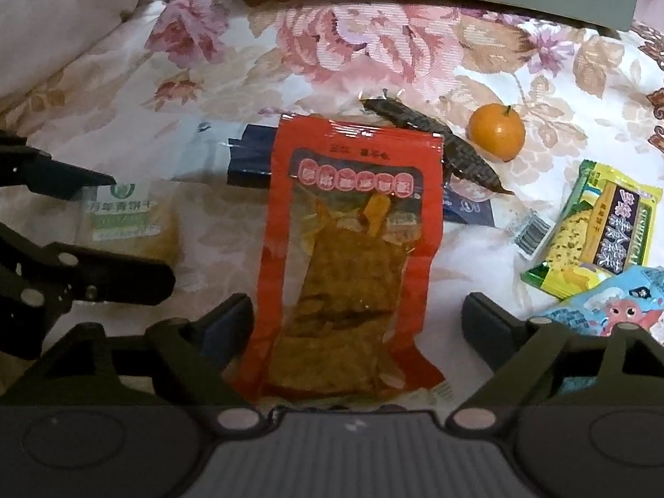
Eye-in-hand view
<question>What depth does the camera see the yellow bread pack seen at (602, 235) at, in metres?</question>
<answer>0.171 metres</answer>
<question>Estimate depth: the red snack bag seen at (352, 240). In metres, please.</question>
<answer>0.144 metres</answer>
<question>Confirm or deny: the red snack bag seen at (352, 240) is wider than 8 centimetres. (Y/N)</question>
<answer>N</answer>
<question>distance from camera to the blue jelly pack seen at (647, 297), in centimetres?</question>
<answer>13.4 centimetres</answer>
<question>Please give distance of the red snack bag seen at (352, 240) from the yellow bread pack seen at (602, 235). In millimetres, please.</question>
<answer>126 millimetres</answer>
